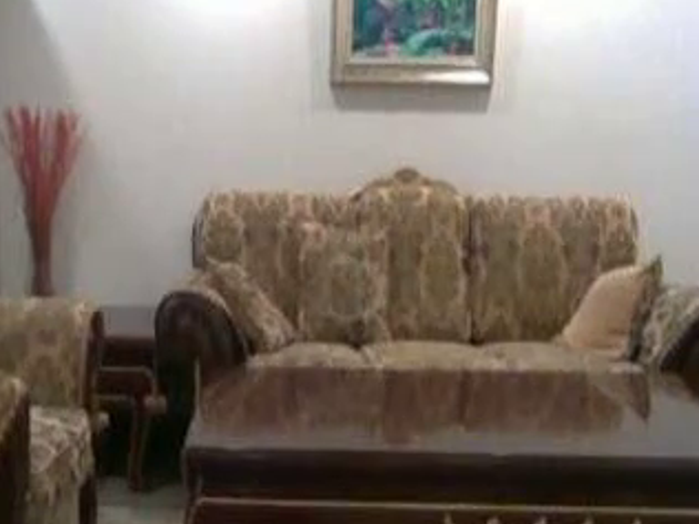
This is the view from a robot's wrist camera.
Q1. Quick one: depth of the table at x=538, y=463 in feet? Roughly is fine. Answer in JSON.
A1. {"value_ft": 6}

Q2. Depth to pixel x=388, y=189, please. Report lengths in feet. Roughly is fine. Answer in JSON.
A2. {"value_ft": 11}

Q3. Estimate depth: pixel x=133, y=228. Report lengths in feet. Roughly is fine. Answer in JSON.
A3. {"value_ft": 11}

